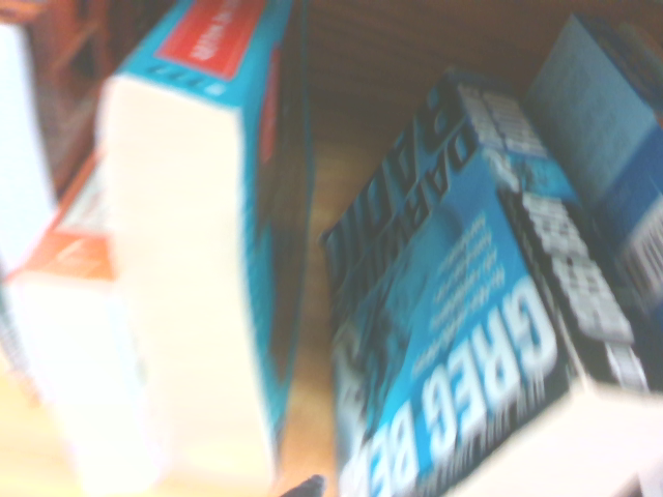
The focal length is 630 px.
What distance separates the point at x=31, y=165 from the point at x=13, y=136 (inches)? Just the number.
Answer:
0.3
What's the camera depth reading for the point at x=31, y=165 (inches)? Just the number.
Answer:
6.0
What's the camera's distance to the point at x=646, y=236 (inches)? Just the number.
Answer:
7.0
how about the point at x=37, y=327, is it farther than 9.8 inches from the camera
Answer:
no
What is the Euclidean distance between the point at x=13, y=135 and the point at x=27, y=324 (inches)? Just the number.
Answer:
1.8
